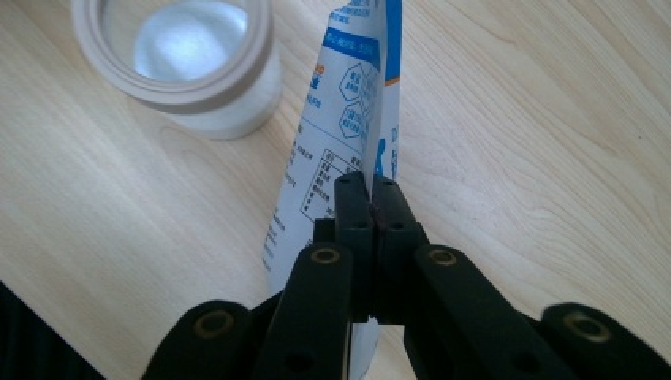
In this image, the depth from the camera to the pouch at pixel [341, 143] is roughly 14.1 centimeters.
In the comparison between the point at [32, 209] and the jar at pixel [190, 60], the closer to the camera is the jar at pixel [190, 60].
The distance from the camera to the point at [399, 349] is 23.7 centimeters.
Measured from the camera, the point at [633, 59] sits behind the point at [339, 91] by 12.3 centimeters.
